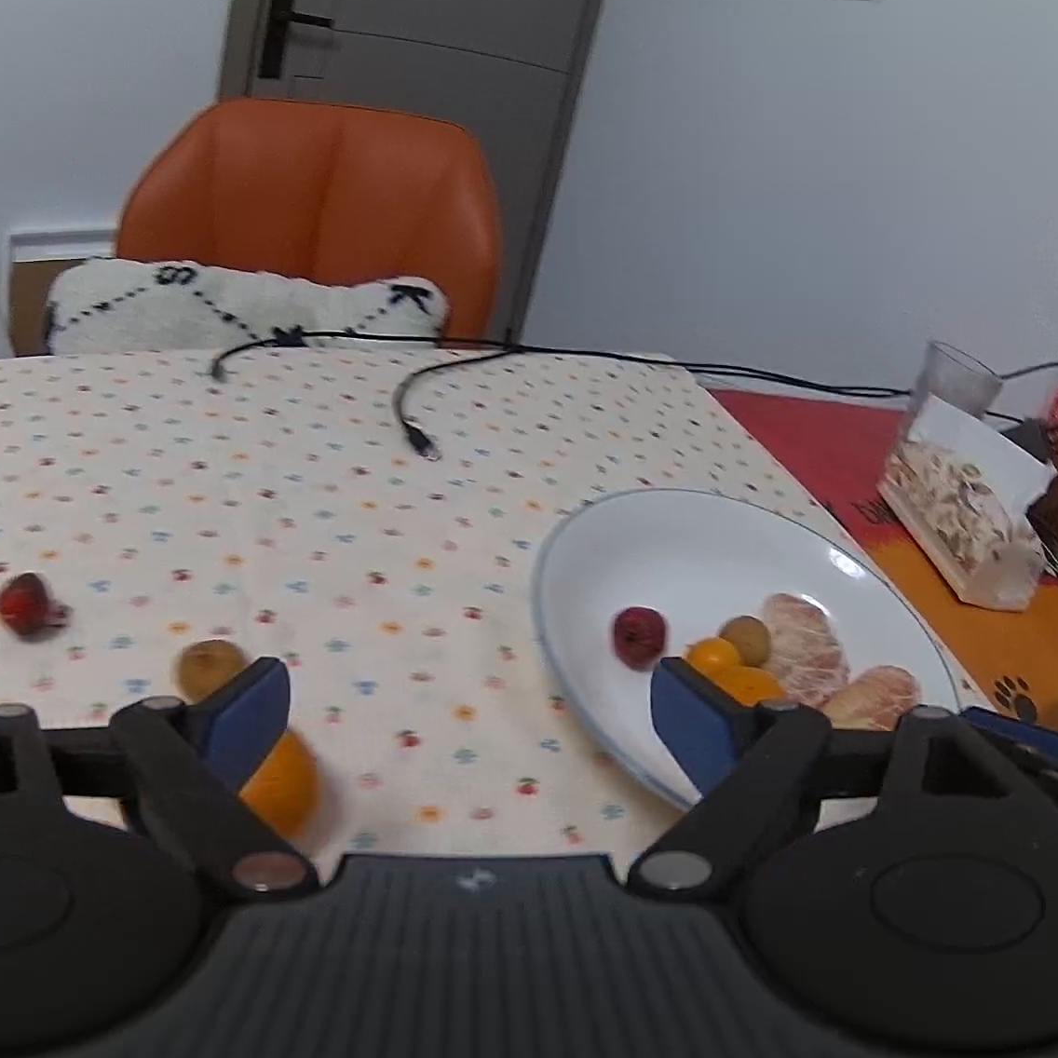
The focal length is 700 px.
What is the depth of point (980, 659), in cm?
35.3
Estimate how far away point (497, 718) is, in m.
0.261
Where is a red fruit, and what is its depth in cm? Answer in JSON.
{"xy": [638, 631], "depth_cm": 28.1}
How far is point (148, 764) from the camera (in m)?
0.079
